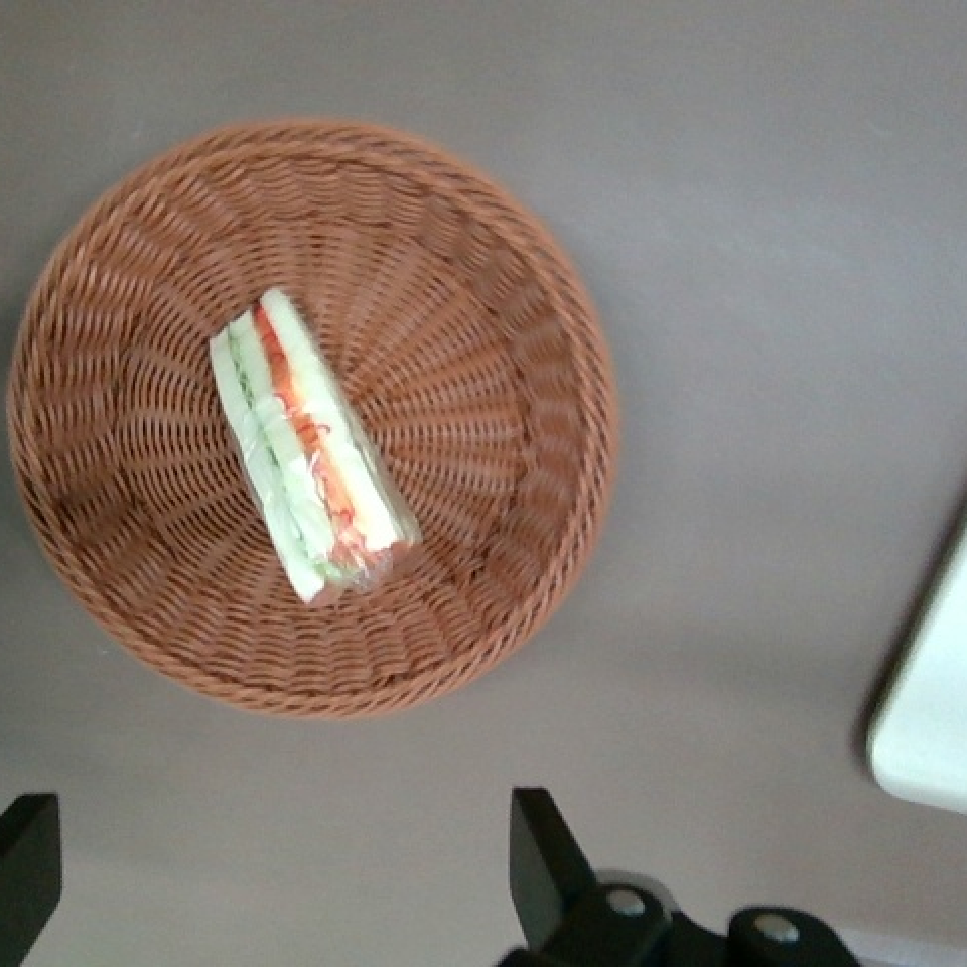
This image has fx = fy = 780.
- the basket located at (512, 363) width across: 11.5 in.
